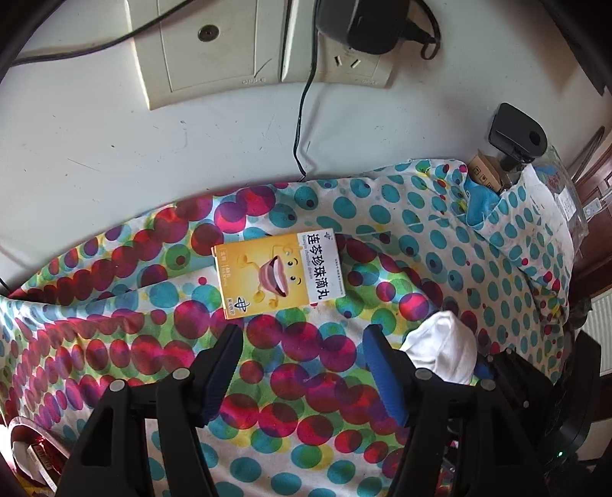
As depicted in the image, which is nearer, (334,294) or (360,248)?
(334,294)

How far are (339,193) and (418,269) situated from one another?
0.11 metres

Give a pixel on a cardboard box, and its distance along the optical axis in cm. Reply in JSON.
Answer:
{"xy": [485, 173], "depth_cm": 28.0}

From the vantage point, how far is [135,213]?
0.17m

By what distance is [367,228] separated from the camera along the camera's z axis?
0.732ft

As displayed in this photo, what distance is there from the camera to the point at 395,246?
0.22 meters

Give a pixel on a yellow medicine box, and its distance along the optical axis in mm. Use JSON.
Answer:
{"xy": [279, 273], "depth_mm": 157}

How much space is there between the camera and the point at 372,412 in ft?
0.52

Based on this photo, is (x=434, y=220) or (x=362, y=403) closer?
(x=362, y=403)

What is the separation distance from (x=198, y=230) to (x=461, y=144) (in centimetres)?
35.2

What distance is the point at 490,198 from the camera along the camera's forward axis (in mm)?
241

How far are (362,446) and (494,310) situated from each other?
0.21 metres

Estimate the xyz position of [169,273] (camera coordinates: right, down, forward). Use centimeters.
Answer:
(-11.6, 0.8, 18.1)

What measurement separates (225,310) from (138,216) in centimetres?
12.9

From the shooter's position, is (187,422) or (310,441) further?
(310,441)

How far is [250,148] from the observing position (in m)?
0.17

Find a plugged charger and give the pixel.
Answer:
(367, 26)

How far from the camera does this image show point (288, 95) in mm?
133

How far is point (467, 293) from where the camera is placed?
21.3 cm

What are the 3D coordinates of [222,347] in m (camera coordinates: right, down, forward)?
(-0.034, 0.036, 0.092)

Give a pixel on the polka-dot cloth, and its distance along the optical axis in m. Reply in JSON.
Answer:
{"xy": [114, 344], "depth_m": 0.148}
